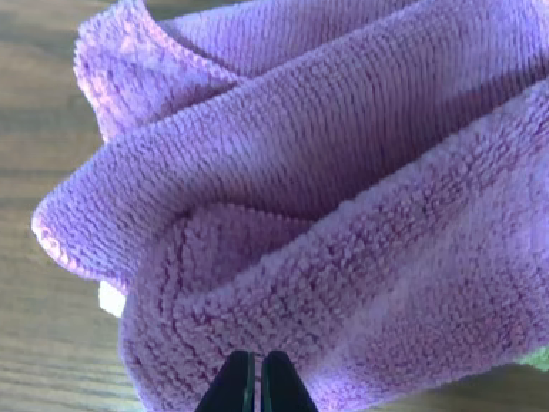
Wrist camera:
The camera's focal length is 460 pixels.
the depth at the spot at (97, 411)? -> 17.8 centimeters
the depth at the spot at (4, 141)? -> 19.5 centimeters
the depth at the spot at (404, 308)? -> 12.5 centimeters
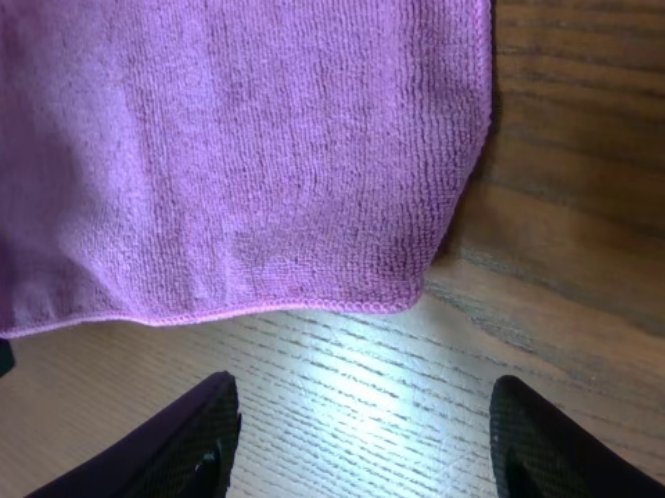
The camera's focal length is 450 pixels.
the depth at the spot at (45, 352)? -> 24.7 centimeters
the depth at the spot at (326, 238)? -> 15.8 centimeters
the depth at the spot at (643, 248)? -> 11.6 centimeters
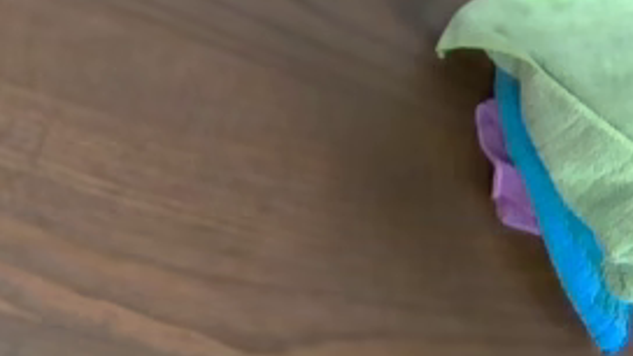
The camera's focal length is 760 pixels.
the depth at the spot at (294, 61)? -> 49.5 centimeters
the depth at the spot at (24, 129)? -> 41.8 centimeters
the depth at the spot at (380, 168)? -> 49.7 centimeters
